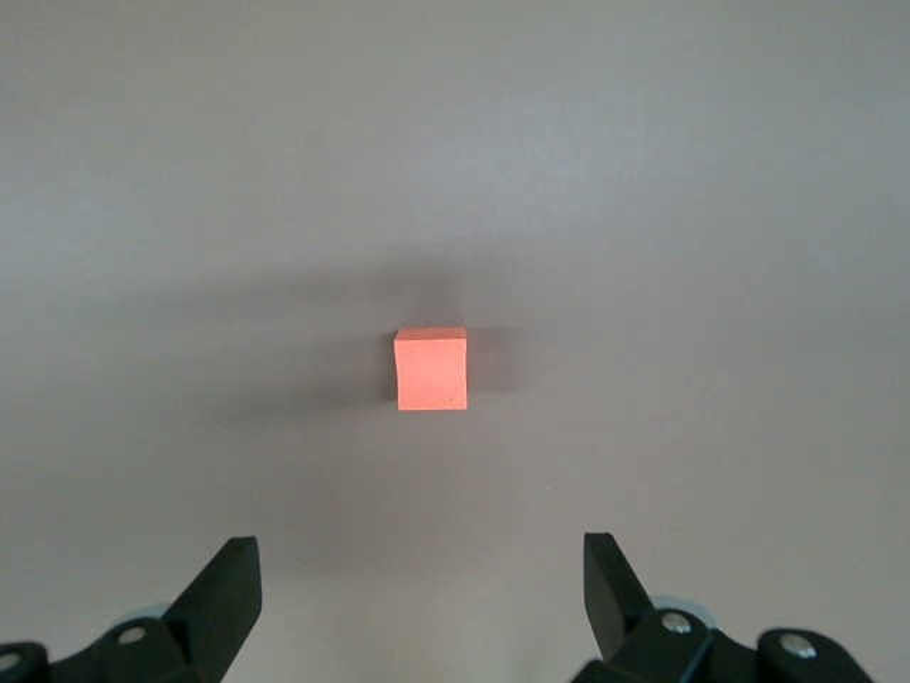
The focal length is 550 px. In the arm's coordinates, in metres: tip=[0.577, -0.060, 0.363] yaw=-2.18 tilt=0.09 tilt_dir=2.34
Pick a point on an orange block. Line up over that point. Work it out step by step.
Orange block: at (431, 369)
Spot straight below the gripper: (448, 340)
Error right in the picture ≈ -0.014 m
Error up in the picture ≈ -0.025 m
Picture right, in the arm's axes = (cos(yaw), sin(yaw)) = (cos(-2.18), sin(-2.18)) = (-0.572, -0.820)
Picture up, in the arm's axes = (-sin(yaw), cos(yaw)) = (0.820, -0.572)
Move = error right · picture right + error up · picture up = -0.014 · (-0.572, -0.820) + (-0.025) · (0.820, -0.572) = (-0.012, 0.026) m
Goal = tip + move = (0.577, -0.060) + (-0.012, 0.026) = (0.565, -0.034) m
Distance to move = √((-0.012)² + 0.026²) = 0.029 m
Lined up already (within 0.02 m)? 0.029 ≥ 0.02, so no
